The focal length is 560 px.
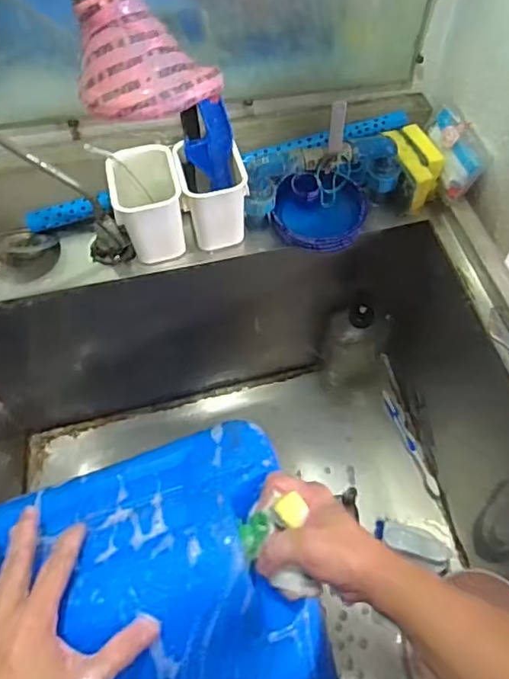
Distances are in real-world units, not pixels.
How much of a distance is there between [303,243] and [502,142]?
272 mm

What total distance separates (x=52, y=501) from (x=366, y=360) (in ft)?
1.78

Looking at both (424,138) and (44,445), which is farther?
(44,445)

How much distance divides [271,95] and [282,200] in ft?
0.46

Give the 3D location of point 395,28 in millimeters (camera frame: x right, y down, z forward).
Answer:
(179, -396, 618)

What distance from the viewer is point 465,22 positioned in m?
0.59

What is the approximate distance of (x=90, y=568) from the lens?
52.4 cm

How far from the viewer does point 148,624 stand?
499 mm

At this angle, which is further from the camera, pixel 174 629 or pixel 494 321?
pixel 494 321

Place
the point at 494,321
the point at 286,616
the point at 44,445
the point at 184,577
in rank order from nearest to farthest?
the point at 184,577
the point at 286,616
the point at 494,321
the point at 44,445

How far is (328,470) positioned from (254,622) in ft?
1.50

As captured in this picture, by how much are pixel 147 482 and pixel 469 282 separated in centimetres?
41.8

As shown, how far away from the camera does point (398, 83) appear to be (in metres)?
0.70

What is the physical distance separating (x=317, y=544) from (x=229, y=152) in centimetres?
40.1

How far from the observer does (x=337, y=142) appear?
563 mm

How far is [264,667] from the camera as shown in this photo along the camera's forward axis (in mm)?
574

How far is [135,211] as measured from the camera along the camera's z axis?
59.5 cm

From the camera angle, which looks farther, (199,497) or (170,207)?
(170,207)

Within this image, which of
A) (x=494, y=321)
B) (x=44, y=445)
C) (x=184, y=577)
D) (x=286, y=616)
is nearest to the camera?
(x=184, y=577)

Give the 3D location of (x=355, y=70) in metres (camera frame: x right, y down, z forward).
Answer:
(0.135, -0.362, 0.669)

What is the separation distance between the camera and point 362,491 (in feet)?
3.19

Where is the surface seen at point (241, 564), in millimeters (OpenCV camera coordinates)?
(-5, 169, 513)

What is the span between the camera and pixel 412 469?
977 millimetres
